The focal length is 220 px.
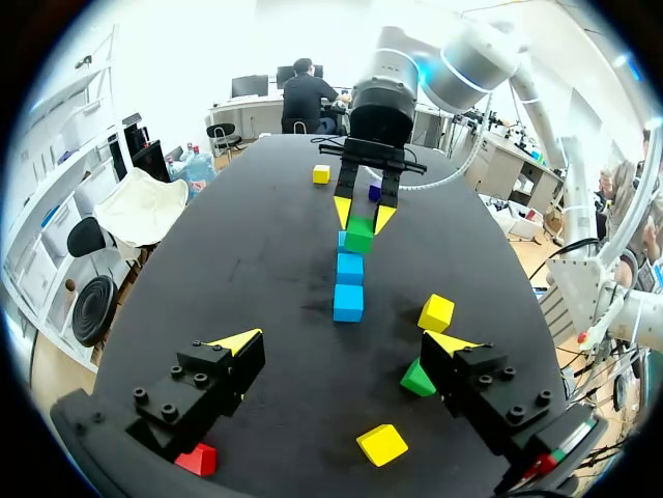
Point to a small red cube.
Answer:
(195, 457)

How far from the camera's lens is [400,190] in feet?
1.479

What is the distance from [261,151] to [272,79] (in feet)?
8.888

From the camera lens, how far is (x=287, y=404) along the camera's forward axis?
0.167m

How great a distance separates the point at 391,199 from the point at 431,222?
0.174 meters

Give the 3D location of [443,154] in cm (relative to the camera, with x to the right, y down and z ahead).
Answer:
(38.8, -37.8, 70.1)

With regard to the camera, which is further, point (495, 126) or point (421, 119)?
point (421, 119)

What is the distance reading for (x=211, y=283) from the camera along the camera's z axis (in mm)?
253

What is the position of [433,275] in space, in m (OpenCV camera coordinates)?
(0.132, 0.031, 0.293)

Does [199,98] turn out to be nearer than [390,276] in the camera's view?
No

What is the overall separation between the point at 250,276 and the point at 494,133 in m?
3.100

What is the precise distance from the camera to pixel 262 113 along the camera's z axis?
102.19 inches

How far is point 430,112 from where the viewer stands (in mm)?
2032

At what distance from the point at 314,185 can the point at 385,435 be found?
0.435 metres

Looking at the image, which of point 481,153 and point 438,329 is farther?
point 481,153

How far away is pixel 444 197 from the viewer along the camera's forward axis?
0.455m

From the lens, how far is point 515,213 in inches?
62.54

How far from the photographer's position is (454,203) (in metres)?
0.440
